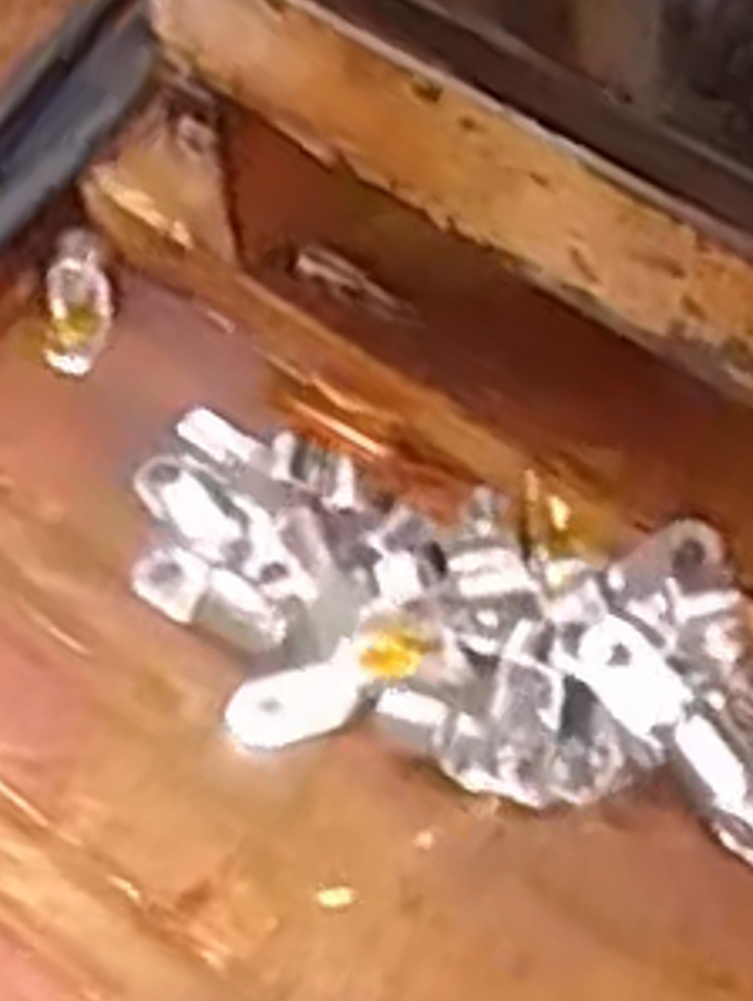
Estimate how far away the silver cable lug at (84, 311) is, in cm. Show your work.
Edges: (79, 227), (79, 377)
True span ~ 3.0 cm
Span in the image = 377 - 227 = 150 px
Focal length ~ 1910 px
Depth = focal length * true span / span in the image = 1910 * 3.0 / 150 = 38.2 cm
